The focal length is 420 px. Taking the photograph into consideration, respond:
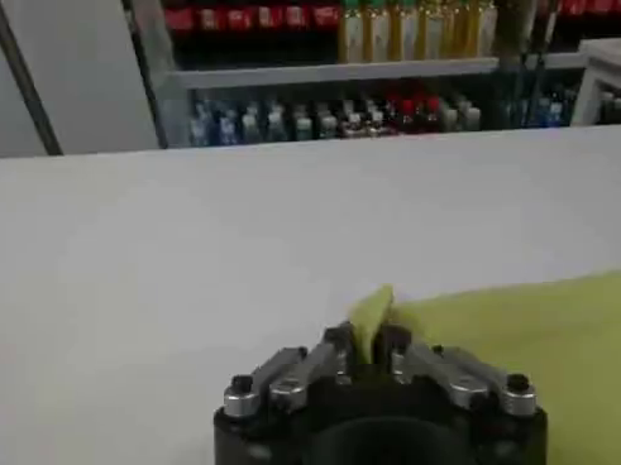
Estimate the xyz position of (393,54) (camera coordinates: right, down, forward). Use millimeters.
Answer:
(231, -488, 1136)

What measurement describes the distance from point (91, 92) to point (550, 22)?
5.367 feet

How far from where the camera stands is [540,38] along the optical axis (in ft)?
3.365

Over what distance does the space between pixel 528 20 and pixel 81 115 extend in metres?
1.665

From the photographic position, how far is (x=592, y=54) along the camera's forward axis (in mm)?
985

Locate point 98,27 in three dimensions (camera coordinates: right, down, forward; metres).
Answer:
(-0.774, -0.752, 1.589)

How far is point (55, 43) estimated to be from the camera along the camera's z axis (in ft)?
5.303

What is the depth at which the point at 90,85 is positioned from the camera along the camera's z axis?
1.710 metres

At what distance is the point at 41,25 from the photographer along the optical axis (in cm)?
157.9

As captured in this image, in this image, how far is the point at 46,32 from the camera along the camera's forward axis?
1.593 metres

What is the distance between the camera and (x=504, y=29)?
1095 mm

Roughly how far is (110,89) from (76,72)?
0.125 m

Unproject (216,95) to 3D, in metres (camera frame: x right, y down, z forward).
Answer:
(-0.258, -0.383, 1.190)

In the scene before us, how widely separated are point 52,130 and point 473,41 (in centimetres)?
164.6

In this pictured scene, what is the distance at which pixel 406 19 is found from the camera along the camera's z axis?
3.495ft

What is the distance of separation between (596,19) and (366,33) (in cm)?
61.1

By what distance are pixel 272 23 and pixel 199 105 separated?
0.969ft

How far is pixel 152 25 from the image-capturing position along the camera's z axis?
3.480 feet
